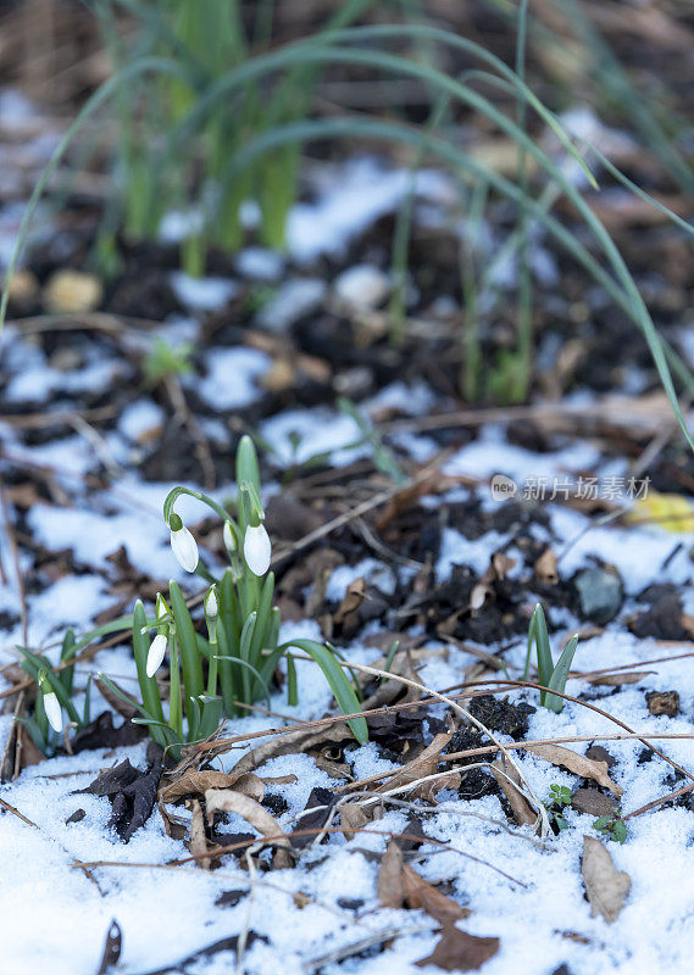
the dry stick at 284,837 z-depth: 509 millimeters
the dry stick at 284,837 longest visible dimension: 160 millimeters
point-to-point distance the clump of snowdrops at 189,651–the dry stick at 284,837: 79 millimeters
the clump of snowdrops at 189,651 est. width: 121 millimeters
depth of the clump of snowdrops at 189,651: 532 millimeters
